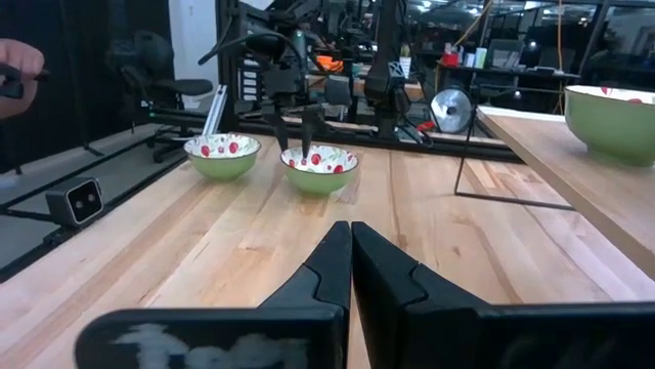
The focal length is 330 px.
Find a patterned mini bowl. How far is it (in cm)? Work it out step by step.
Location: (319, 173)
Edge pixels: (287, 170), (354, 170)
Apparent span = 354 - 287 = 67 px
Actual span: about 9.7 cm
Distance from the camera = focal length * actual span / apparent span = 330 * 9.7 / 67 = 47.8 cm
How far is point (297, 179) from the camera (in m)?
0.49
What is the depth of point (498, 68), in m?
3.39
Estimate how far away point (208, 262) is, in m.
0.36
